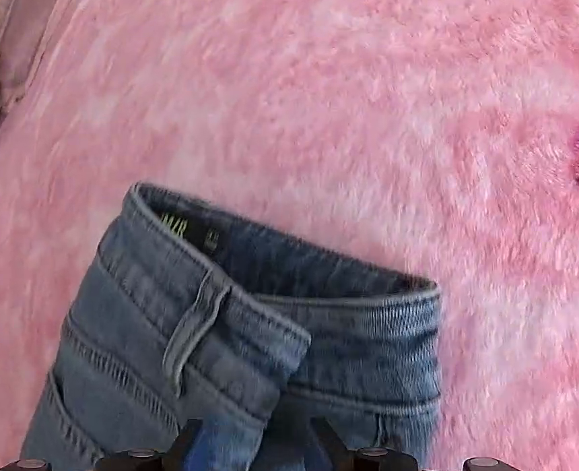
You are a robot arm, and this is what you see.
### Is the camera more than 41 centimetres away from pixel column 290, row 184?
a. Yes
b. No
b

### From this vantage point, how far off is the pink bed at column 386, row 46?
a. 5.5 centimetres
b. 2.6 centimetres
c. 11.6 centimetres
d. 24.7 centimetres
d

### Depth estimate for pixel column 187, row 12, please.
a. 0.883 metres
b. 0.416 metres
b

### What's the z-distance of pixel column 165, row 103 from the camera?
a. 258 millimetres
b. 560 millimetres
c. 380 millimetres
c

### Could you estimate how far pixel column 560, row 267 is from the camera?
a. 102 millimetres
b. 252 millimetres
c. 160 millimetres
c

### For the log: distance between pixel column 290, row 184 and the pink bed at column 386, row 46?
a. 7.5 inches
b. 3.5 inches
b

